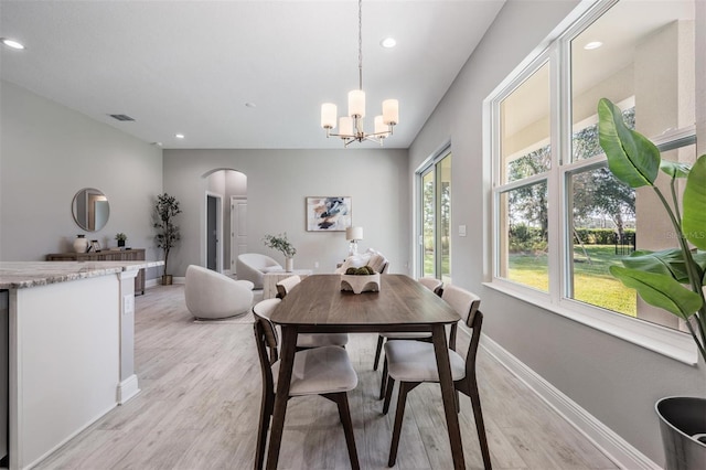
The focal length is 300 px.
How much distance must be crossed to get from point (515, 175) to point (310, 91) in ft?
8.80

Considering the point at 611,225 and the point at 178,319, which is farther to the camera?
the point at 178,319

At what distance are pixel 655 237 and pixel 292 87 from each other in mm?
3696

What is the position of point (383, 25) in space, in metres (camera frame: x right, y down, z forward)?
(0.26, -1.82, 2.62)

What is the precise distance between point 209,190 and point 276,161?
197 centimetres

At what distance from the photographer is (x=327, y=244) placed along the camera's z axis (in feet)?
21.1

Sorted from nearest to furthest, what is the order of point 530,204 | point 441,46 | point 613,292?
point 613,292 < point 530,204 < point 441,46

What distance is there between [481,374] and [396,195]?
4583mm

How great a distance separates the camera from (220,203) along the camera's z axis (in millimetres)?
7770

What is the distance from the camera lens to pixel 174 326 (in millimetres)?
3576

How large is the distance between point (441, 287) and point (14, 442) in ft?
7.24

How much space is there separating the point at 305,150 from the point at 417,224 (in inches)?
112

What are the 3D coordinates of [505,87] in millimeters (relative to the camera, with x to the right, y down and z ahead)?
(1281, -1235, 2521)

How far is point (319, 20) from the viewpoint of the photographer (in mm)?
2553

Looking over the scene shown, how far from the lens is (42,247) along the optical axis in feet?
13.3

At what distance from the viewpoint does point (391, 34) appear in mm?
2742

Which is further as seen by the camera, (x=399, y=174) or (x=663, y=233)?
(x=399, y=174)

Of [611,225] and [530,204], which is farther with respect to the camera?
[530,204]

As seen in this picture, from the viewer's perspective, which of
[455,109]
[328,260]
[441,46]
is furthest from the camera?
[328,260]

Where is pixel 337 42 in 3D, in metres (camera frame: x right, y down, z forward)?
(-0.15, -1.82, 2.85)

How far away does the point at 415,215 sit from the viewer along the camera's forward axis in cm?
609

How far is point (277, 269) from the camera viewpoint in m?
5.42

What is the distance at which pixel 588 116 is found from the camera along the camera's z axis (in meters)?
1.75
